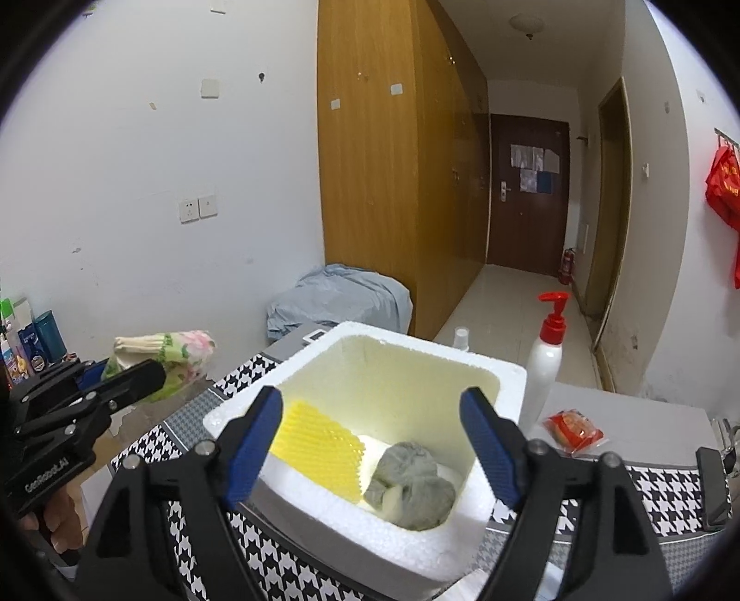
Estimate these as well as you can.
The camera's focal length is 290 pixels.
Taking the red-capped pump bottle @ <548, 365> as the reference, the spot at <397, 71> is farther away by 0.74 metres.
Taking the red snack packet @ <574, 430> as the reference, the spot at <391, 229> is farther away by 1.11 metres.
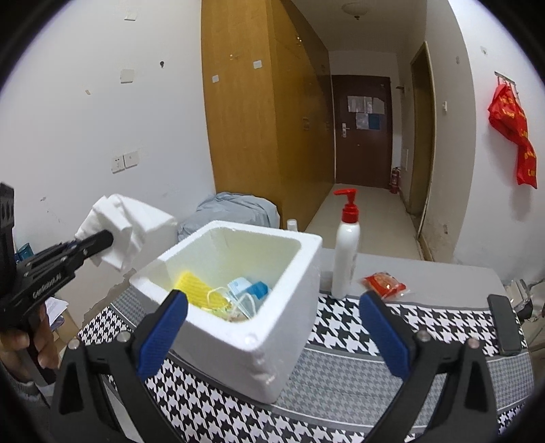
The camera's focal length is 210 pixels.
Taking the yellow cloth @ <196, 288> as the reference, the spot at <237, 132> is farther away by 1.11 metres.
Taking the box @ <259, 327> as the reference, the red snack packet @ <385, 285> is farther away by 0.20 metres.
